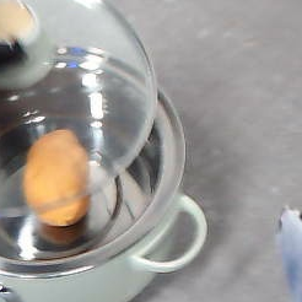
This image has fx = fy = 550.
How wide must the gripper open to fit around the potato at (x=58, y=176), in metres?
The potato at (x=58, y=176) measures 0.060 metres across.

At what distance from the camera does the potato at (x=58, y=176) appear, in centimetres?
The camera sees the potato at (x=58, y=176) at a depth of 49.8 centimetres.

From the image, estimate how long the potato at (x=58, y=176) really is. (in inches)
The actual length of the potato at (x=58, y=176) is close to 3.6 inches.

